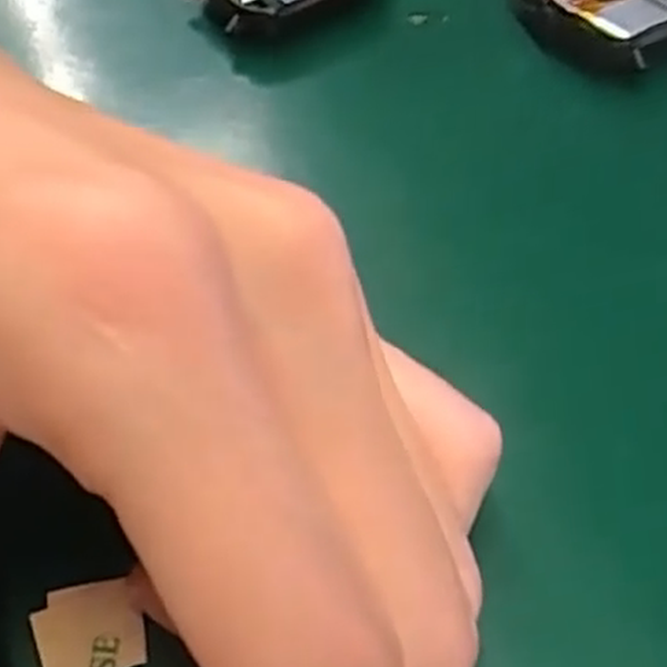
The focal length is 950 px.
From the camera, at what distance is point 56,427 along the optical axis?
0.312ft

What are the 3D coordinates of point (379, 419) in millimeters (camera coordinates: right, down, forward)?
(6, 10, 114)

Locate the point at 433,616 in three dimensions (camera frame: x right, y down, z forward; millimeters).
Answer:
(12, 34, 111)

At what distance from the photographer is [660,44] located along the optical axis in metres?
0.229

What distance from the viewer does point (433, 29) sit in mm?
251

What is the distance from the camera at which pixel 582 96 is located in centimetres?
23.8

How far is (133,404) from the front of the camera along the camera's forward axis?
93mm

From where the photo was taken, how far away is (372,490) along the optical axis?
111 mm

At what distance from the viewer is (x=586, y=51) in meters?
0.231

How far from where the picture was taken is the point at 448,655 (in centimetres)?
11.1

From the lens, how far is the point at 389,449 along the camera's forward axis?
11.3 cm

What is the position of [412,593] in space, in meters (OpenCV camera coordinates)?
(0.009, 0.031, 0.110)
